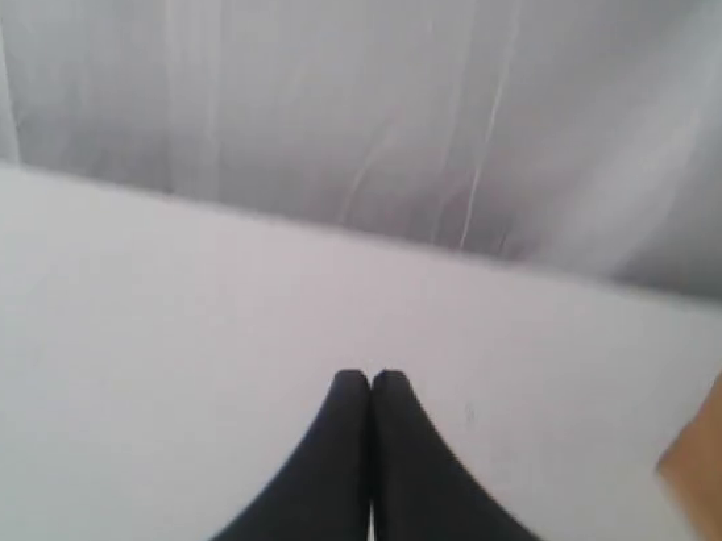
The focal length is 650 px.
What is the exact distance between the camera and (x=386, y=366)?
0.54 meters

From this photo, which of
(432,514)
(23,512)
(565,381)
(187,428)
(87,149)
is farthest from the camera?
(87,149)

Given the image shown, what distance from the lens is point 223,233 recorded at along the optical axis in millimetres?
662

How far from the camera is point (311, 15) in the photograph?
0.63 m

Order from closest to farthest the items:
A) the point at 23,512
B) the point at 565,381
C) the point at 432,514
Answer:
the point at 432,514
the point at 23,512
the point at 565,381

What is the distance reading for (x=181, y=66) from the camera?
2.219ft

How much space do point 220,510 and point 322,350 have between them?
16.6 cm

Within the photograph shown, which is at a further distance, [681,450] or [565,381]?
[565,381]

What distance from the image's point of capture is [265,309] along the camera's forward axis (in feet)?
1.87

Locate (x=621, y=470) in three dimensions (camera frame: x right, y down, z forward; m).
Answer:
(0.192, 0.148, 0.490)

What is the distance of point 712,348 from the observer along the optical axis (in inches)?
25.69

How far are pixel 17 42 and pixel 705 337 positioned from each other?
0.78 m

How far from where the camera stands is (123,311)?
0.54 metres

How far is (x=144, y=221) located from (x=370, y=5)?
1.012ft

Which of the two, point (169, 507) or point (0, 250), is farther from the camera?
point (0, 250)

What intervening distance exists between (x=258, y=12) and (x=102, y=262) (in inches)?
11.20

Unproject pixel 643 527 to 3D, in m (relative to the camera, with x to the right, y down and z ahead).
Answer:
(0.190, 0.173, 0.448)

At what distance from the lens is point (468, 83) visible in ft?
2.12

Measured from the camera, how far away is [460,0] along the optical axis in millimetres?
602

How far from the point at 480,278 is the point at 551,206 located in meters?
0.12

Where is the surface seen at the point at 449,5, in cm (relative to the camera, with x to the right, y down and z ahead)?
(8.4, -25.0, 60.6)

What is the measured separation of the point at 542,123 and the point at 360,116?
0.616 feet
